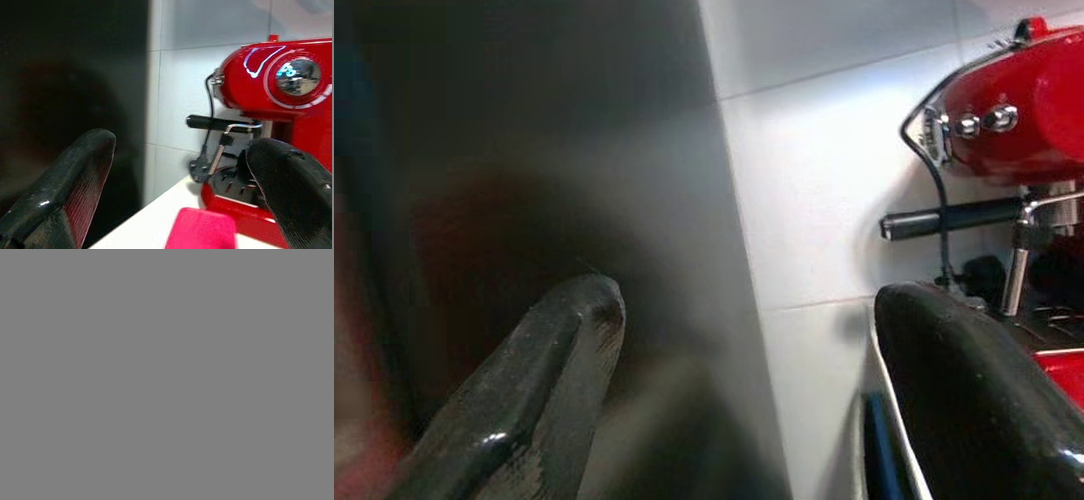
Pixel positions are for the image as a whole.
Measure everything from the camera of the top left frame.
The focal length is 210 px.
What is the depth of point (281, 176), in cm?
7.6
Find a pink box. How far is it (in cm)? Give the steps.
Location: (199, 228)
Opposite edges: (171, 228), (236, 228)
Span in the image = 236 − 171 = 65 px
Actual span ≈ 7.0 cm
Distance from the camera = focal length × actual span / span in the image = 210 × 7.0 / 65 = 22.6 cm
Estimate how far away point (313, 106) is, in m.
0.254
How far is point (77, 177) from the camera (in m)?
0.062
